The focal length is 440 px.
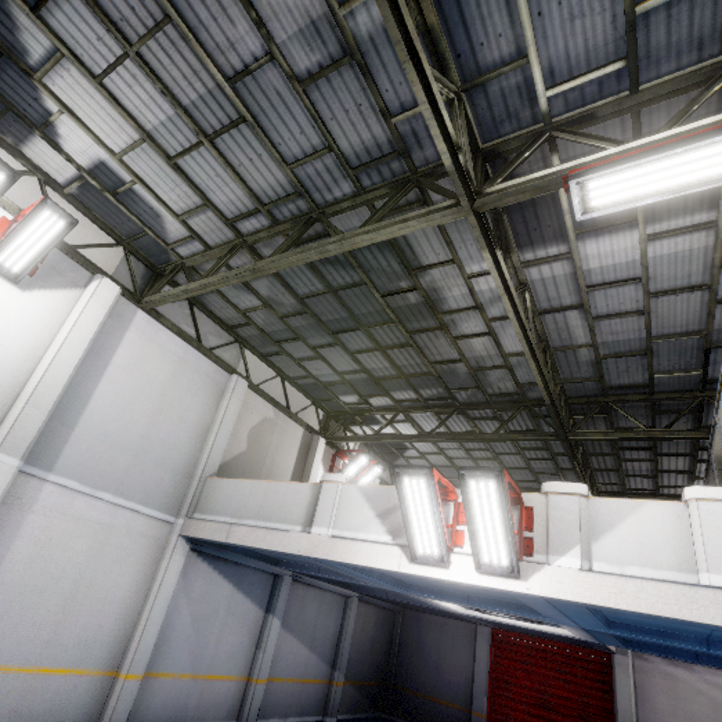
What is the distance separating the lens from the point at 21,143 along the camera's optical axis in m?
7.97

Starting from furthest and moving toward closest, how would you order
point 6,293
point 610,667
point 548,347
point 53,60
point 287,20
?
point 610,667 > point 548,347 > point 6,293 > point 53,60 > point 287,20

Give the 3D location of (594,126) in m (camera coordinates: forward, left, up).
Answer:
(6.01, -3.01, 3.03)

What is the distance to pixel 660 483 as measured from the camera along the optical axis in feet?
50.5

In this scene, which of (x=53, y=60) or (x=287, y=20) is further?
(x=53, y=60)

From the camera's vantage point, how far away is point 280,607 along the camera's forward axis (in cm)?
1217

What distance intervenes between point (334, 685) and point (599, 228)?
49.2 feet

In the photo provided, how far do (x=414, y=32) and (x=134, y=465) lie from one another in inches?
357

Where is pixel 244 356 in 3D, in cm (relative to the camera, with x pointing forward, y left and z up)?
(1243, 334, 12)

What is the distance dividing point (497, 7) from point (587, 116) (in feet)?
5.56

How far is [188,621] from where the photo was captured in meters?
9.93

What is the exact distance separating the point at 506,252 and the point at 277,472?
29.8ft

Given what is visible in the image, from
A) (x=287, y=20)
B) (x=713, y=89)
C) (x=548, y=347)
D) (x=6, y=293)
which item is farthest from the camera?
(x=548, y=347)

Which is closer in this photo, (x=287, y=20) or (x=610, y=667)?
(x=287, y=20)

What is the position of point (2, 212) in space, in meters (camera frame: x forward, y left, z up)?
(7.77, 6.44, 2.65)

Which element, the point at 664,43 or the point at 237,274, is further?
the point at 237,274

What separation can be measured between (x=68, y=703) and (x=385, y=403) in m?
10.3

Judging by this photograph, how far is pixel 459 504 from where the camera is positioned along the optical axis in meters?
7.10

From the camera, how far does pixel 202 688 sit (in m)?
10.0

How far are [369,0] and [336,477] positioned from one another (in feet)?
23.6

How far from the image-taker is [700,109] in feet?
18.5

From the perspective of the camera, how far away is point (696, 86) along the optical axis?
17.3ft

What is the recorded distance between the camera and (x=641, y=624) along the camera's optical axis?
7641 millimetres
